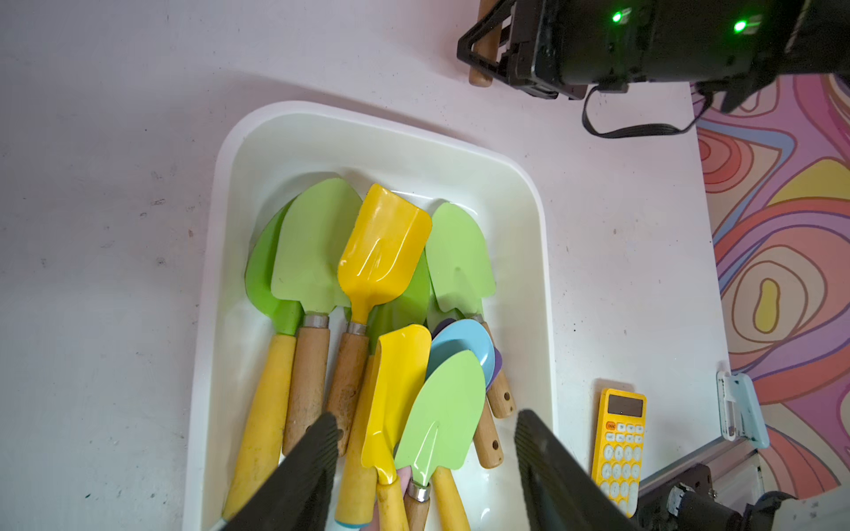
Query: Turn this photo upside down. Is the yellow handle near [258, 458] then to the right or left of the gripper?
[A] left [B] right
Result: B
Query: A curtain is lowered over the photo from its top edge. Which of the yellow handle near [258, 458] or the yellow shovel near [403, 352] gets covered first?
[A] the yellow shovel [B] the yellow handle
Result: A
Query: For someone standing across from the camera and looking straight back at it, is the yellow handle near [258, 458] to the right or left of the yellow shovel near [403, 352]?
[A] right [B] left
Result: A
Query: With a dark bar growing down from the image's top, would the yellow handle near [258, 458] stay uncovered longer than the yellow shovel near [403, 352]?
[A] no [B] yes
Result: B
